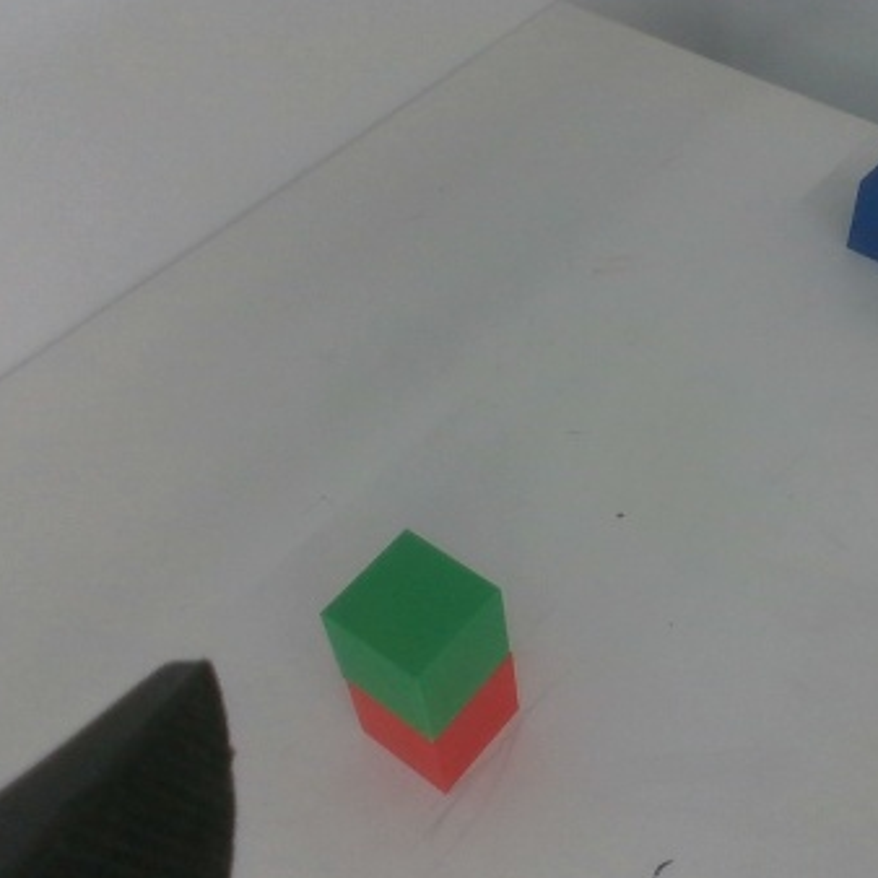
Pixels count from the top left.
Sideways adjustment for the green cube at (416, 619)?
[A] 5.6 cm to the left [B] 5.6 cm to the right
[A]

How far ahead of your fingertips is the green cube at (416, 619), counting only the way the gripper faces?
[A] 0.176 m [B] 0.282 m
[B]

